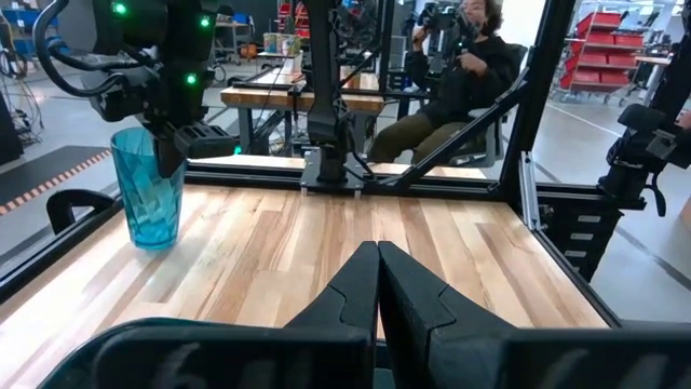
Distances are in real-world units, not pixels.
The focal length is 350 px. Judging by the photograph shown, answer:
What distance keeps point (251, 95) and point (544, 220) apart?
1437 mm

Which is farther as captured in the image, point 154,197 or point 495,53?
point 495,53

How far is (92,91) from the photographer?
0.32 m

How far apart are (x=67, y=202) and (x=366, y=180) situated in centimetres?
52.8

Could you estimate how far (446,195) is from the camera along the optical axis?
0.73 meters

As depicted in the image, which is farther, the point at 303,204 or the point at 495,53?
the point at 495,53

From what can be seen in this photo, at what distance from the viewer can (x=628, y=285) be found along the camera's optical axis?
6.541 ft

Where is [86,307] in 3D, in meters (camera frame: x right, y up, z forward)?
(-0.311, -0.131, 0.412)

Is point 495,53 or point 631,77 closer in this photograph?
point 495,53

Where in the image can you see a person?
(464,65)

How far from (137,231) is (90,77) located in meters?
0.23

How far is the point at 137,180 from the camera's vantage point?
44.2cm

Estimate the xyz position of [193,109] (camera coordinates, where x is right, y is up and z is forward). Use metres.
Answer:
(-0.174, 0.099, 0.393)

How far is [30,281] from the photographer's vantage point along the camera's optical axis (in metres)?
0.45

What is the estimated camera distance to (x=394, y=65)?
227.3 centimetres

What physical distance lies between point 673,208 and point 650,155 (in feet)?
10.30

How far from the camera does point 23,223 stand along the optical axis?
7.075 feet

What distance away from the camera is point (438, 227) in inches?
24.78
